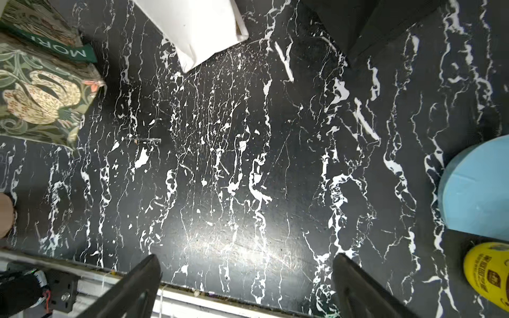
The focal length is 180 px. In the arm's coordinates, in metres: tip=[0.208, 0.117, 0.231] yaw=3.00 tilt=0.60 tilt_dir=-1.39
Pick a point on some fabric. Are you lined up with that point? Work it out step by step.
Fabric: pixel (363, 23)
Where the gripper would land if lowered vertically: (275, 206)
Offset right in the image ≈ 0.126 m
Offset up in the image ≈ 0.240 m
Image right, in the arm's axes = (cos(yaw), sin(yaw)) = (cos(3.00), sin(3.00)) = (-0.990, 0.141)
Image up, in the arm's axes = (-sin(yaw), cos(yaw)) = (-0.141, -0.990)
Move = offset right * image right + offset up * image up = 0.126 * (-0.990, 0.141) + 0.240 * (-0.141, -0.990) = (-0.159, -0.220) m
Target = tip + move = (0.208, 0.117) + (-0.159, -0.220) = (0.049, -0.103) m
Length of the move = sqrt((-0.159)^2 + (-0.220)^2) = 0.271 m
Lined up (within 0.02 m)? 0.271 >= 0.02, so no
